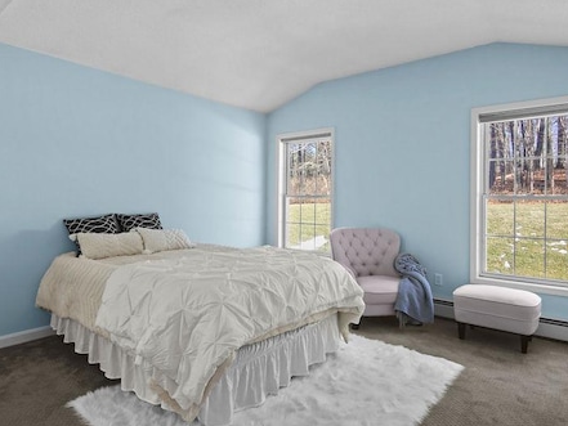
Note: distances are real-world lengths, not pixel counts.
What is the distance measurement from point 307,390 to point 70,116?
3319 mm

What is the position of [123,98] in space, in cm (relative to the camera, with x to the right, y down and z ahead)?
(-177, -126, 417)

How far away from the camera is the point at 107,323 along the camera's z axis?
2.52 metres

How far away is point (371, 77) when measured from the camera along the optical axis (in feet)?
16.1

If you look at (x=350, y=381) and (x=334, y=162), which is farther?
(x=334, y=162)

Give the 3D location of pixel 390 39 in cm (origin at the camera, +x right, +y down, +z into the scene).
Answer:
(108, -176, 397)

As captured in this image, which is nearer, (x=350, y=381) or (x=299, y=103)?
(x=350, y=381)

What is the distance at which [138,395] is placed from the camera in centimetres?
239

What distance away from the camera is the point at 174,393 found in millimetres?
2104

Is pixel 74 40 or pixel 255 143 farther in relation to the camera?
pixel 255 143

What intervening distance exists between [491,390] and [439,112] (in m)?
2.89

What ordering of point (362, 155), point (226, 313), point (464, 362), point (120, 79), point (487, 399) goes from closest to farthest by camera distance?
point (226, 313) → point (487, 399) → point (464, 362) → point (120, 79) → point (362, 155)

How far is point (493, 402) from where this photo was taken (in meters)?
2.56

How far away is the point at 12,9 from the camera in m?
2.92

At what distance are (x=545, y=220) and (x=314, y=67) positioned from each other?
299 cm

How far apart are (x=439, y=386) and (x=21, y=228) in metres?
3.67

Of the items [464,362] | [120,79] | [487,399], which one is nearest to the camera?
[487,399]

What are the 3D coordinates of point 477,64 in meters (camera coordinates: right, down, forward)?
(2.02, -1.56, 4.16)

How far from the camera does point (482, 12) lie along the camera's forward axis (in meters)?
3.38

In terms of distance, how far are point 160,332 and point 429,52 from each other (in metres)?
3.95

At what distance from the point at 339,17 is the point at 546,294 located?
10.6ft

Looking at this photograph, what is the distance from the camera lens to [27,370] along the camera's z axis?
2.87m

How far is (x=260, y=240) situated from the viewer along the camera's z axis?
236 inches
